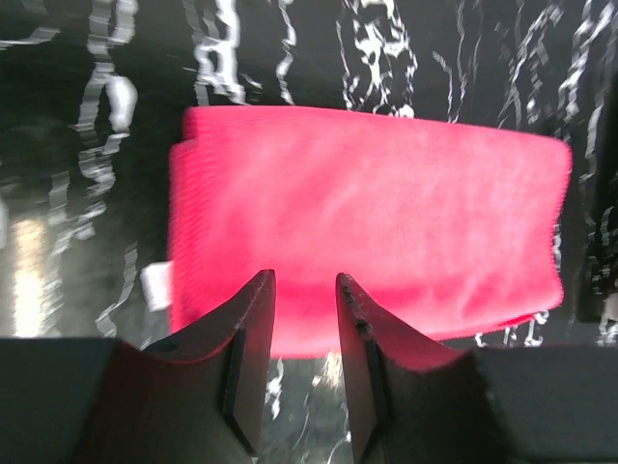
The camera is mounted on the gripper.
Operator: Quick check: fingertips to the red cloth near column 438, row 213, along the approach axis, how far?
Robot: 10.6 cm
Operator: How far is the red cloth displaced sideways from the gripper fingers?
Robot: Right 9.3 cm
